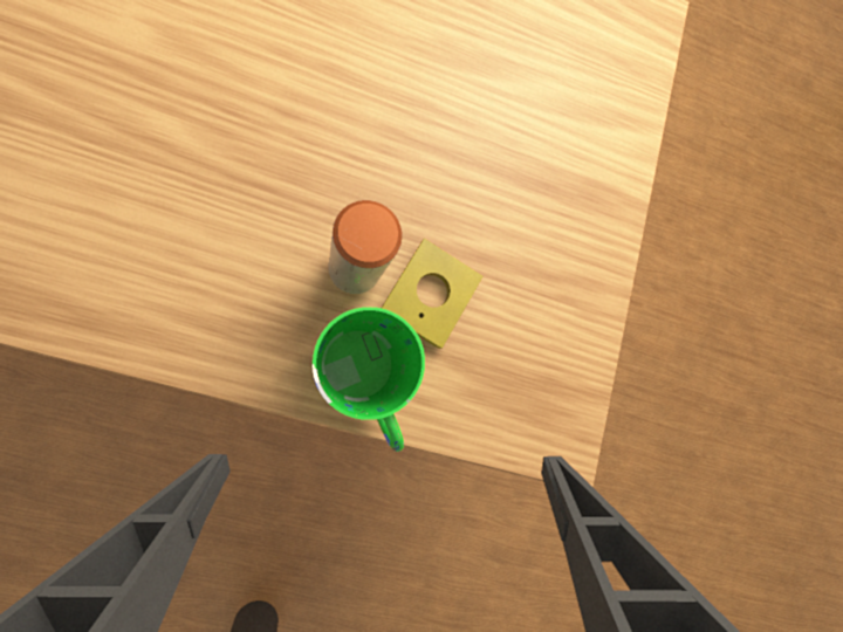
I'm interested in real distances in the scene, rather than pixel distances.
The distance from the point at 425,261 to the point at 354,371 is 13.3cm.
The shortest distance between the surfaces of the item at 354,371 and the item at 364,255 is 2.7cm.
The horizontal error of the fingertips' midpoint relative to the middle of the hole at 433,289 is 14.3cm.
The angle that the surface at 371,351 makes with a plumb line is 90°.
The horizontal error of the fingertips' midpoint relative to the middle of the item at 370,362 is 3.7cm.
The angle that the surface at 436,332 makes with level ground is 0°.
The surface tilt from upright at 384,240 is 90°.
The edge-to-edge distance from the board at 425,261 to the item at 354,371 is 1.9cm.
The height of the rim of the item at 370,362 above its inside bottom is 11.1cm.
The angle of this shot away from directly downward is 14°.
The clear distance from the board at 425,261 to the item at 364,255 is 1.7cm.
